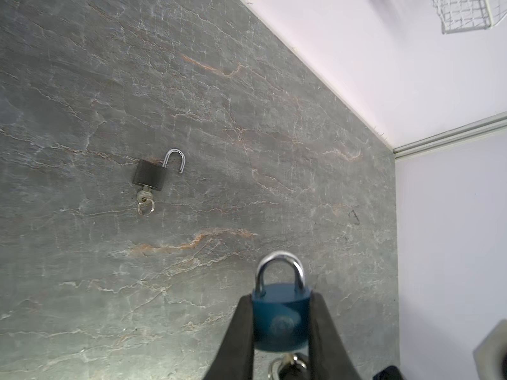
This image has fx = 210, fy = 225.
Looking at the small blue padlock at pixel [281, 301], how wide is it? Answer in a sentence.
The physical width of the small blue padlock at pixel [281, 301] comes out to 2.3 centimeters.
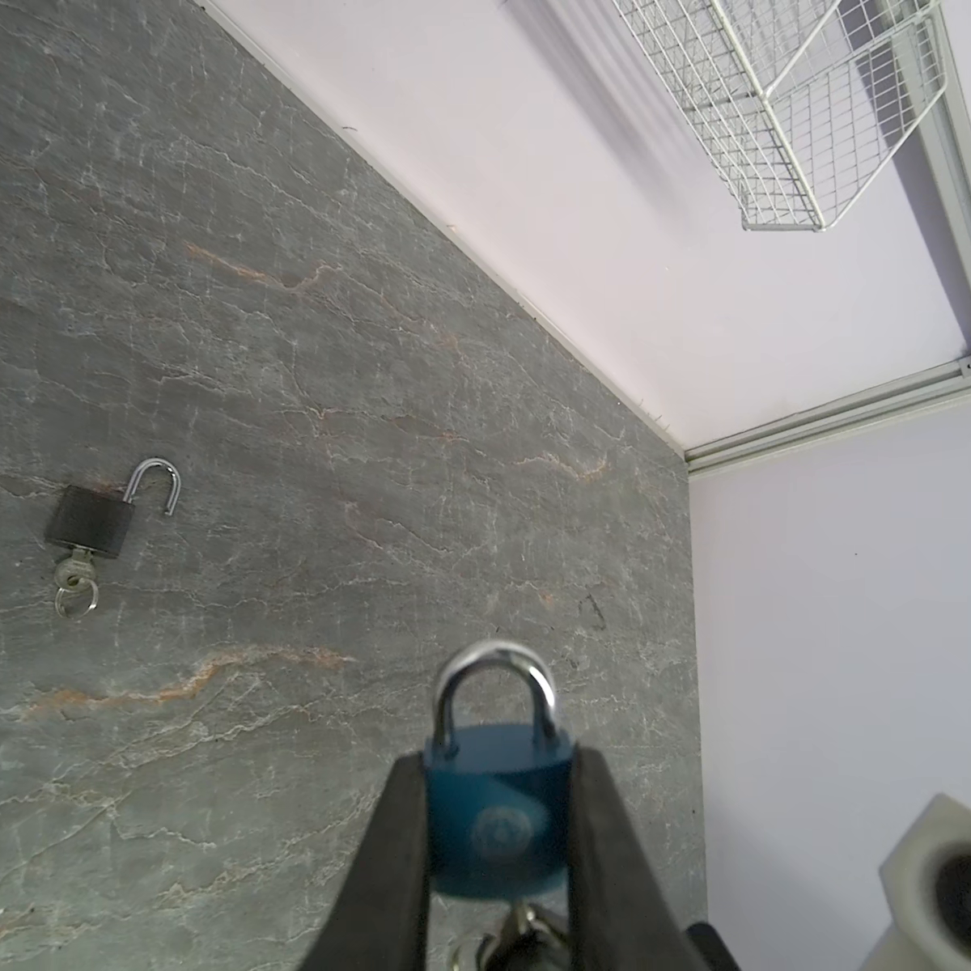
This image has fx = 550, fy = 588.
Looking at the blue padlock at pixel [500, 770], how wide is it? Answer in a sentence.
The physical width of the blue padlock at pixel [500, 770] comes out to 2.3 centimeters.
